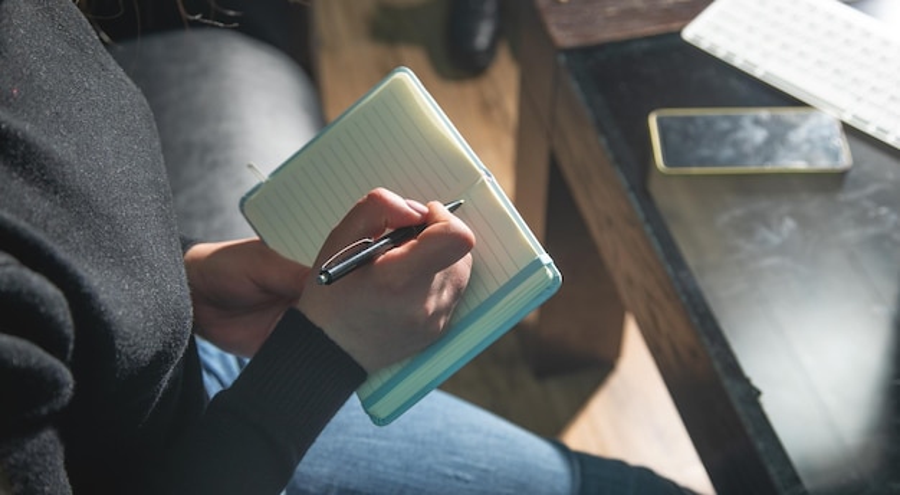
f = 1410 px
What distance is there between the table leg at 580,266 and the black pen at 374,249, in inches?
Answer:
approximately 21 inches
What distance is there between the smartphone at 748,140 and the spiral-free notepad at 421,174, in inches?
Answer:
approximately 11 inches
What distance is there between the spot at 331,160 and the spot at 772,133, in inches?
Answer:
approximately 13 inches
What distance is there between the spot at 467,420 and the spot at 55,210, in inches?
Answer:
approximately 16 inches
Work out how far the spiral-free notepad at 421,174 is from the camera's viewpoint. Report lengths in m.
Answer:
approximately 0.94 metres
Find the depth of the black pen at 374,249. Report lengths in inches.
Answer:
approximately 35 inches
